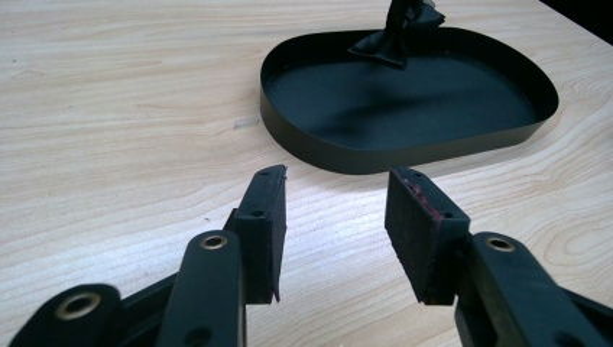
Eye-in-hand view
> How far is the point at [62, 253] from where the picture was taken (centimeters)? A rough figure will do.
Roughly 18 centimeters.
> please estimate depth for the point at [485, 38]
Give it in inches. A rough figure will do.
About 14 inches.
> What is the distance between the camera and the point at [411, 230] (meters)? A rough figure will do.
0.08 meters, roughly.
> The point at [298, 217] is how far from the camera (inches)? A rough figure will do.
Close to 8 inches.
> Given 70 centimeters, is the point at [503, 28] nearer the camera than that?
Yep
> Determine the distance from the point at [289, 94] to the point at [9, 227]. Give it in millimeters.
Roughly 217 millimeters in a straight line.
